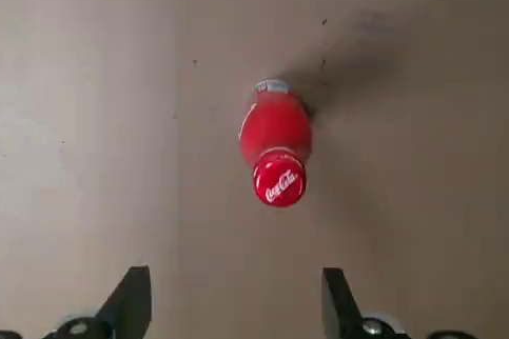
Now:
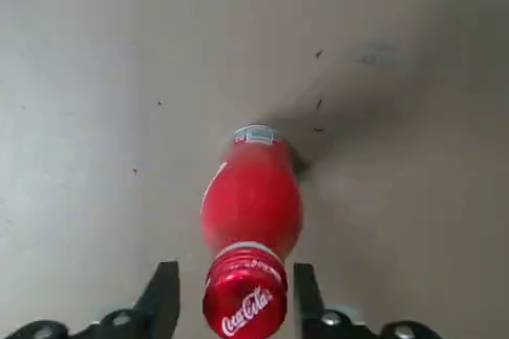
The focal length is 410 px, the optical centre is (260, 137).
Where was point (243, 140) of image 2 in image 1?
[265, 89]
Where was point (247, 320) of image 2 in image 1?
[281, 190]
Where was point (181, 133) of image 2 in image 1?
[212, 85]
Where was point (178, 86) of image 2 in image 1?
[210, 47]
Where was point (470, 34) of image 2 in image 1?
[447, 6]
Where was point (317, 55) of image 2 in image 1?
[323, 23]
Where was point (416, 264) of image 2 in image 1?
[399, 193]
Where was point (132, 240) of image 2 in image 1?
[171, 172]
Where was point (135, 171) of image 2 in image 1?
[175, 116]
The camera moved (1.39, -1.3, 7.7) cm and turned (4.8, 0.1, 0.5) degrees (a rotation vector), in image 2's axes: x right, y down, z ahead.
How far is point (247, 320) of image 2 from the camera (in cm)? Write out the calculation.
Match in image 1: (281, 190)
Lens distortion: small
Without the rotation = (281, 190) rotated by (-4.8, -0.1, -0.5) degrees = (281, 225)
Disparity in y = 225 - 320 = -95 px
Pixels from centre = 225 - 137 = 88 px
Depth = (focal length · move down - pixels from centre · move ahead) / disparity = (410 · (-1.3) - 88 · 7.7) / (-95) = (-533 - 677.6) / (-95) = -1210.6 / (-95) = 12.7 cm
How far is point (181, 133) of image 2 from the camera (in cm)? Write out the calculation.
Match in image 1: (212, 85)
Lens distortion: small
Without the rotation = (212, 85) rotated by (-4.8, -0.1, -0.5) degrees = (211, 120)
Disparity in x = 211 - 181 = 30 px
Pixels from centre = 211 - 260 = -49 px
Depth = (focal length · move right - pixels from centre · move ahead) / disparity = (410 · 1.39 - (-49) · 7.7) / 30 = (569.9 - (-377.3)) / 30 = 947.2 / 30 = 31.6 cm
